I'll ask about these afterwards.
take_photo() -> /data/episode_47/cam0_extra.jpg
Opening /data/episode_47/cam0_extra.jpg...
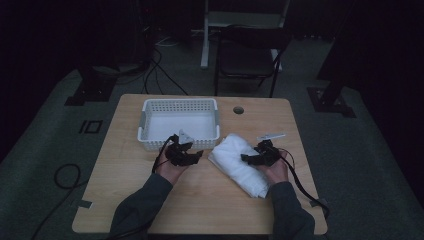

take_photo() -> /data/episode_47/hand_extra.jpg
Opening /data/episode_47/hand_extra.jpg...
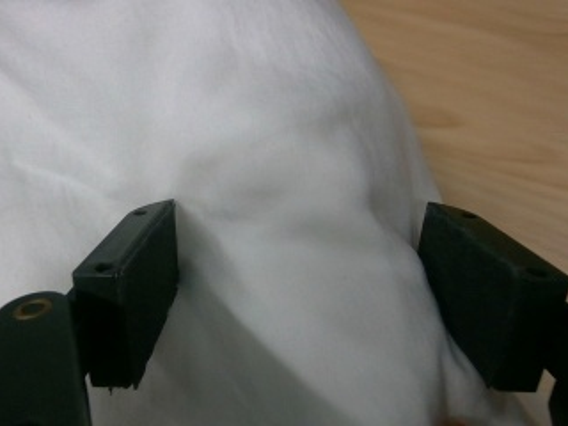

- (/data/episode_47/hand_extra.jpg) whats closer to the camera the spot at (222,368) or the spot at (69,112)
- The spot at (222,368)
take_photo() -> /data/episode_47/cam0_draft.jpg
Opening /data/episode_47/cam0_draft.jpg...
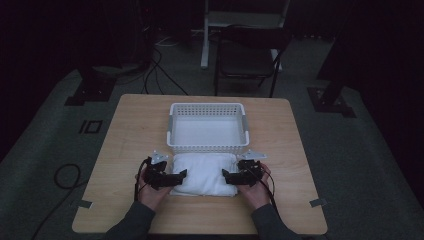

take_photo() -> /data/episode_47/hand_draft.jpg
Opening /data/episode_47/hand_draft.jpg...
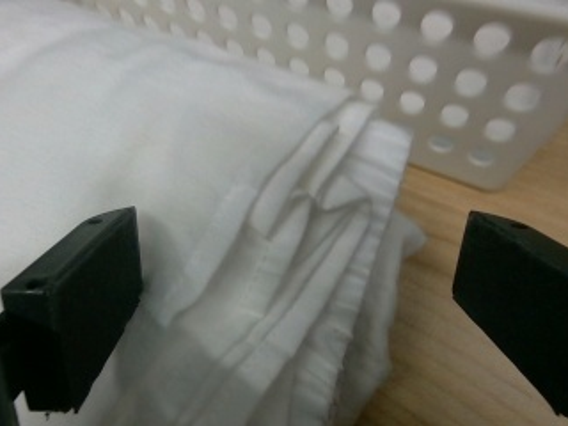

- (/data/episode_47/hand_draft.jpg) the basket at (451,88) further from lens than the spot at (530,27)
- Yep
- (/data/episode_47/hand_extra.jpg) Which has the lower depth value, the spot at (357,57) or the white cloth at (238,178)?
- The white cloth at (238,178)
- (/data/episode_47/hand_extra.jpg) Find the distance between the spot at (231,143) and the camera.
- Approximately 10.5 cm
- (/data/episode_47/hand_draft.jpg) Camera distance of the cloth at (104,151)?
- Approximately 12.0 cm
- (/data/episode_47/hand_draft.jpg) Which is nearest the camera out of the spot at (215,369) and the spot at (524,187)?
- The spot at (215,369)
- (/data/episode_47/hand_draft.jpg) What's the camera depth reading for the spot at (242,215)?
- Approximately 9.9 cm
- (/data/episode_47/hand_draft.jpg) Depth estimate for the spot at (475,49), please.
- Approximately 11.4 cm
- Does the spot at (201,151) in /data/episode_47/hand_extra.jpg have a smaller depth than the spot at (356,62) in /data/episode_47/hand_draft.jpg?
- Yep
